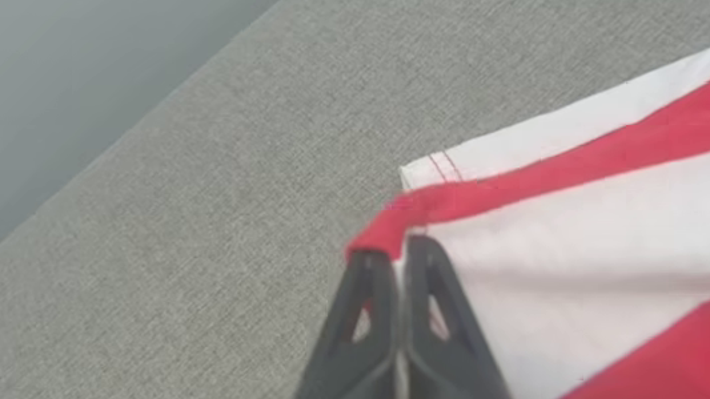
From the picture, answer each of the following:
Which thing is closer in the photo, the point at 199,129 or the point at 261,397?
the point at 261,397

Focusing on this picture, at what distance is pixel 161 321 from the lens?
23.9 cm

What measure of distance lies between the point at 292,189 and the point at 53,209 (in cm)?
11.1

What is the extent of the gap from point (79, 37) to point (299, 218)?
31.8cm

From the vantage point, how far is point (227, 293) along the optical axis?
0.23m

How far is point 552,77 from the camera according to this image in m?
0.23

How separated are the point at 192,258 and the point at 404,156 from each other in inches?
3.39

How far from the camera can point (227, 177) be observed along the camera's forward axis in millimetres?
259

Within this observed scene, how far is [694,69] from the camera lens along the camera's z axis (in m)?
0.20

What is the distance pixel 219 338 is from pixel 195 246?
0.04 metres

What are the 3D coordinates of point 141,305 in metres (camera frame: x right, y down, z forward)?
(-0.076, 0.038, 0.245)

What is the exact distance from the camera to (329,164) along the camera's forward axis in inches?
9.60

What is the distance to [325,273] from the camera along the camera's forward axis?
0.734ft

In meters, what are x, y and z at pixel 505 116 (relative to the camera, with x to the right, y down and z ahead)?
(0.052, -0.029, 0.224)

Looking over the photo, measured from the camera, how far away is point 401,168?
0.23m

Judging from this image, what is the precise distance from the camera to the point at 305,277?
22.6 cm

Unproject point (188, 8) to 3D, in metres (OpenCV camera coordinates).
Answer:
(-0.130, -0.149, 0.517)

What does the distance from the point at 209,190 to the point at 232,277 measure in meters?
0.04

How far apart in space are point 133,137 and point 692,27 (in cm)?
22.7
